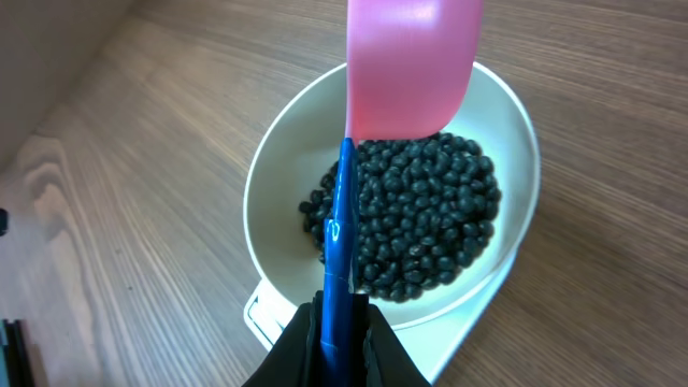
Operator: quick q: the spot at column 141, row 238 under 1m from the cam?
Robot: Yes.
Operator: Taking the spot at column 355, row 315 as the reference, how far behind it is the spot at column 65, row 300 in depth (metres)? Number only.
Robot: 0.367
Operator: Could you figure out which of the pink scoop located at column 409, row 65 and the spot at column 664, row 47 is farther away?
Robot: spot at column 664, row 47
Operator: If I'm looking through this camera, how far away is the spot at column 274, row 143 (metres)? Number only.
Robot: 0.241
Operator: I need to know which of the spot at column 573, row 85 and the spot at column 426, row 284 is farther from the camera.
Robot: spot at column 573, row 85
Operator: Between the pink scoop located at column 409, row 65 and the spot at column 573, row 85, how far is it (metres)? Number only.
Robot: 0.228
